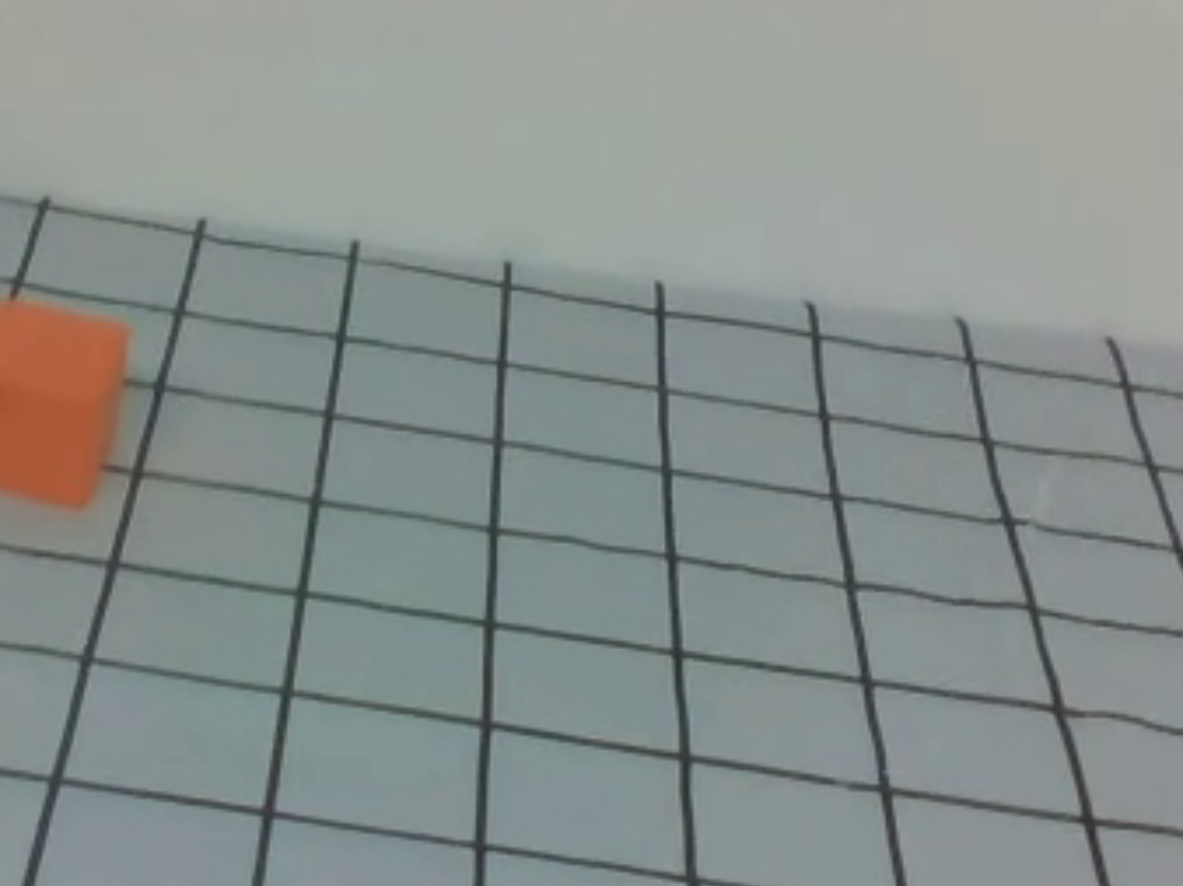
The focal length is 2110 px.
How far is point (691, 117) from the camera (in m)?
0.65
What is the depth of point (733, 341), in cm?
66.7
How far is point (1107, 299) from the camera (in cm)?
68.4
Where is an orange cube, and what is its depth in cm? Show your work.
Position in the image: (40, 390)
Edges: (18, 492), (57, 311)
Apparent size = sqrt((57 - 18)^2 + (492 - 311)^2) = 185 px
Real size: about 4.9 cm
Depth = focal length * real size / apparent size = 2110 * 4.9 / 185 = 55.9 cm
